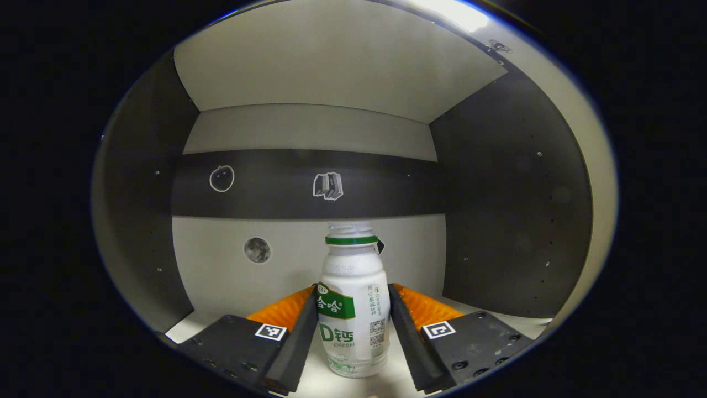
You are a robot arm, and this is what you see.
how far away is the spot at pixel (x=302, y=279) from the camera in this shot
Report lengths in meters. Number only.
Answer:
0.228
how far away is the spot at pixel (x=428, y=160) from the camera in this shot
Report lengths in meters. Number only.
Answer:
0.318
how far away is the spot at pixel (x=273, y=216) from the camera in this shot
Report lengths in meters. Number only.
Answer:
0.230
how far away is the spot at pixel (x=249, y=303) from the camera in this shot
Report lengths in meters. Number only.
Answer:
0.198
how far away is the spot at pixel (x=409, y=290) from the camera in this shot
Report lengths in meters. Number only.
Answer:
0.125
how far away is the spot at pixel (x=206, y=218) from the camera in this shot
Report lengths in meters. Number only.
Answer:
0.198
